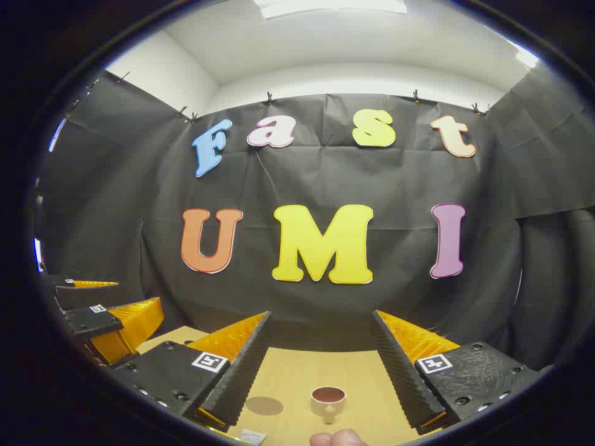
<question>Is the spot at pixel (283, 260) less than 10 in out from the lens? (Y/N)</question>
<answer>N</answer>
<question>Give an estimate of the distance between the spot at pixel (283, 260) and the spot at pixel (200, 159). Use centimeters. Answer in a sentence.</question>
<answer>Measured point to point, the spot at pixel (283, 260) and the spot at pixel (200, 159) are 75 cm apart.</answer>
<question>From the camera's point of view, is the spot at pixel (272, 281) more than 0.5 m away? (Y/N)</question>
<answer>Y</answer>
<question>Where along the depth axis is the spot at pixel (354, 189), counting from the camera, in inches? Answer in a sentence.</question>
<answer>The estimated depth of the spot at pixel (354, 189) from the camera is 28 in.</answer>
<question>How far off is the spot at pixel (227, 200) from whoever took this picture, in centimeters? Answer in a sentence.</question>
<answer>The range from the camera to the spot at pixel (227, 200) is 81 cm.</answer>
